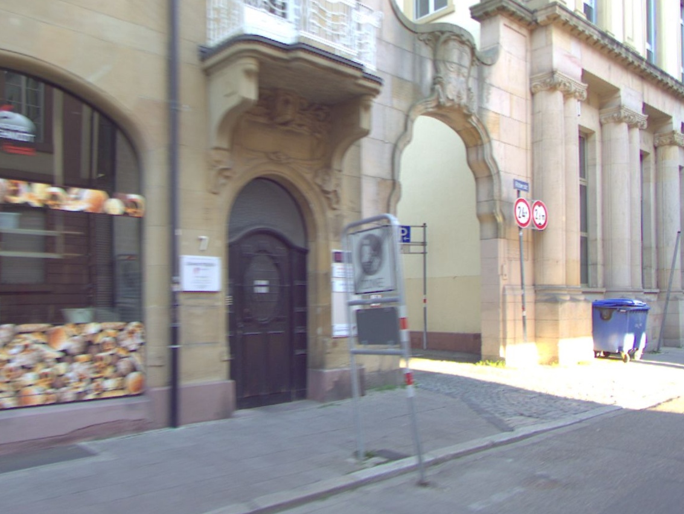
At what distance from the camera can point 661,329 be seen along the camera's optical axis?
60.5 feet

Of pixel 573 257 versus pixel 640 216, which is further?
pixel 640 216

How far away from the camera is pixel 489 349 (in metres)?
12.9

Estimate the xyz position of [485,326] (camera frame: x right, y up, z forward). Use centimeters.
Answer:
(288, -138, 1295)

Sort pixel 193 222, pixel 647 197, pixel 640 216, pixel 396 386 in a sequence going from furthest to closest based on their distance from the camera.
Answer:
1. pixel 647 197
2. pixel 640 216
3. pixel 396 386
4. pixel 193 222

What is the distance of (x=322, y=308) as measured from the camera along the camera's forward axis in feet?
27.9

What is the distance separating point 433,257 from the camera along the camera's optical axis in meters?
15.5

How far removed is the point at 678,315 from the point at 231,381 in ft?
51.7

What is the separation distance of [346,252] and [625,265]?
484 inches

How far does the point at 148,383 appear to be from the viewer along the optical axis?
6.48 meters

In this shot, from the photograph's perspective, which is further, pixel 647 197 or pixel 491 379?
pixel 647 197

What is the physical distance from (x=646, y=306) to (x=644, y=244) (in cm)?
265

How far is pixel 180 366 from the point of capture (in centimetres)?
651

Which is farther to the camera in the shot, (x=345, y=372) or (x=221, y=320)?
(x=345, y=372)

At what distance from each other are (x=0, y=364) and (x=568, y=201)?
1212 cm

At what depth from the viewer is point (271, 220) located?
9584 millimetres

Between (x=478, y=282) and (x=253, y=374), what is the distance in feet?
26.7

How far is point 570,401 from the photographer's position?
368 inches

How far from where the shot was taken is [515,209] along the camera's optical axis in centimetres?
1330

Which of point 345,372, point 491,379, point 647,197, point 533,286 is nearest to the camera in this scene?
point 345,372

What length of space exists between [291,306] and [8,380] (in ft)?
12.9

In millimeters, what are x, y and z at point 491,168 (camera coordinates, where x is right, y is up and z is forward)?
(2923, 1689, 12811)

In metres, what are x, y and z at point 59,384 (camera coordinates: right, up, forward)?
(-2.91, -1.26, 5.77)
